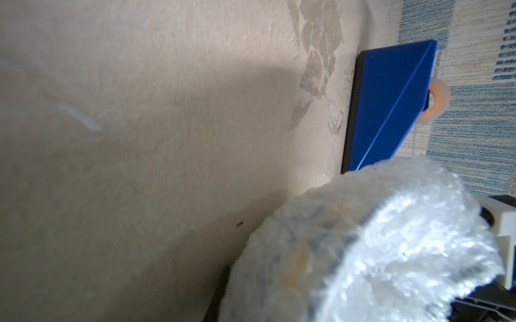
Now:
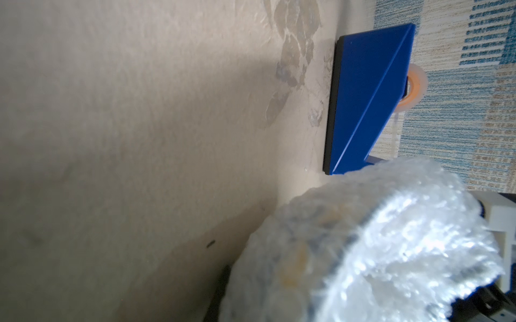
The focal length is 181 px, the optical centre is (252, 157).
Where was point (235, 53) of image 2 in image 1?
[268, 66]
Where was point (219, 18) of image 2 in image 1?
[258, 39]
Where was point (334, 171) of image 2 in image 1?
hidden
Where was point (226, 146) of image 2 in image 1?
[257, 143]
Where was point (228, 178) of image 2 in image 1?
[256, 171]
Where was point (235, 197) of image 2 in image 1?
[261, 189]
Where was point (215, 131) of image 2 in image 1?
[249, 129]
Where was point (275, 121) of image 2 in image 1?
[297, 126]
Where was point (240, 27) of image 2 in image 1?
[273, 45]
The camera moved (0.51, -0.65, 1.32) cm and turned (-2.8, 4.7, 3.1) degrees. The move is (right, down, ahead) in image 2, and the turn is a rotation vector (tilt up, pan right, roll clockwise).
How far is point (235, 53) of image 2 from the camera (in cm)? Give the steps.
In image 1: (268, 66)
Lens distortion: small, but non-square pixels can throw off triangulation
Depth ≈ 7.2 cm
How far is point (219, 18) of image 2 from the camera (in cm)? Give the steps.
In image 1: (258, 39)
Lens distortion: small, but non-square pixels can throw off triangulation
Depth ≈ 6.3 cm
